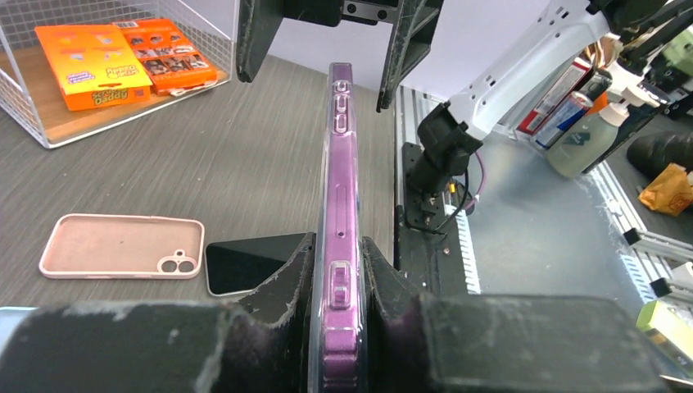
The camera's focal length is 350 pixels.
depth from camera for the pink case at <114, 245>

0.39 metres

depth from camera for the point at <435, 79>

0.81 metres

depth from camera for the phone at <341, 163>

0.10 metres

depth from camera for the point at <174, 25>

0.64 metres

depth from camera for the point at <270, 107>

0.63 metres

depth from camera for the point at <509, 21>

0.69 metres

